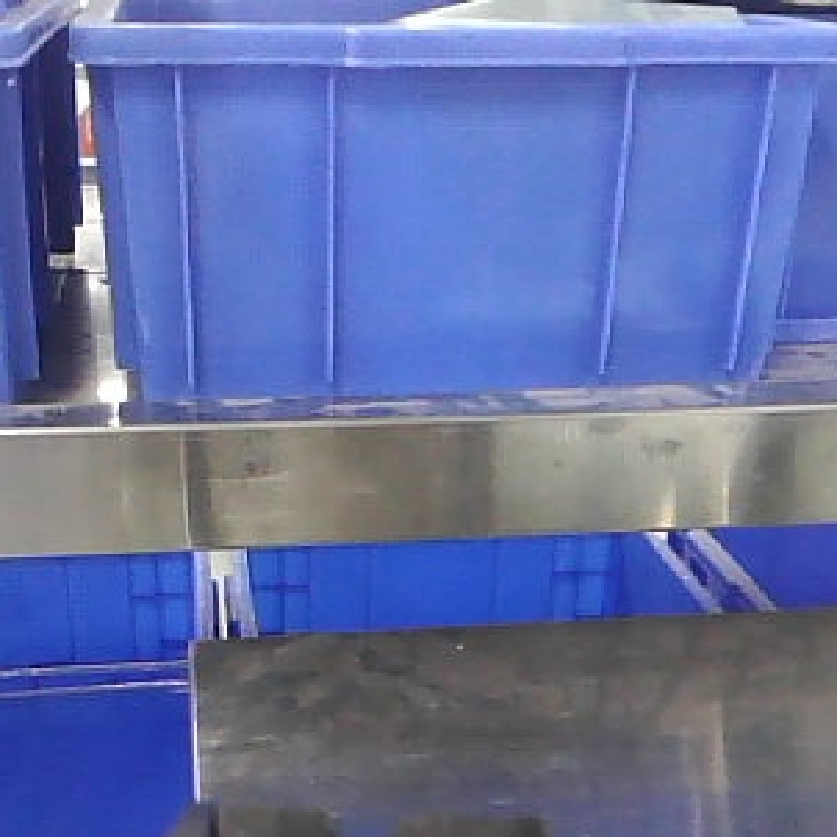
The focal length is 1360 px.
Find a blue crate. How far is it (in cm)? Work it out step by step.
Pixel: (364, 206)
Edge pixels: (103, 199), (796, 199)
Apparent size = 796 - 103 = 693 px
Real size ≈ 32.0 cm
Distance = focal length × real size / apparent size = 1360 × 32.0 / 693 = 62.8 cm
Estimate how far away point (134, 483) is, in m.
0.59
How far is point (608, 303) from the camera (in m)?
0.65
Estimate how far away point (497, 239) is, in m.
0.63
